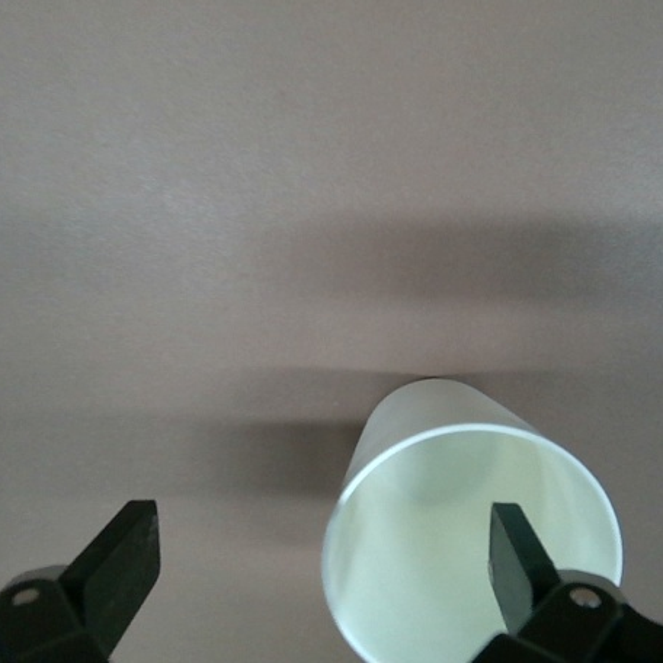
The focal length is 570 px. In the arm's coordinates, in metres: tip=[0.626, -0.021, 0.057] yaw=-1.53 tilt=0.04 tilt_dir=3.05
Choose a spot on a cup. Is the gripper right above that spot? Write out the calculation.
Cup: pixel (444, 452)
Going straight down, the gripper lands at: (324, 533)
Offset right in the image ≈ 0.043 m
Offset up in the image ≈ 0.002 m
Image right, in the arm's axes = (cos(yaw), sin(yaw)) = (cos(-1.53), sin(-1.53)) = (0.041, -0.999)
Image up, in the arm's axes = (-sin(yaw), cos(yaw)) = (0.999, 0.041)
Move = offset right × image right + offset up × image up = 0.043 × (0.041, -0.999) + 0.002 × (0.999, 0.041) = (0.004, -0.043) m
Goal = tip + move = (0.626, -0.021) + (0.004, -0.043) = (0.630, -0.064) m
Distance to move = √(0.004² + (-0.043)²) = 0.043 m
Lined up (within 0.02 m)? 0.043 ≥ 0.02, so no
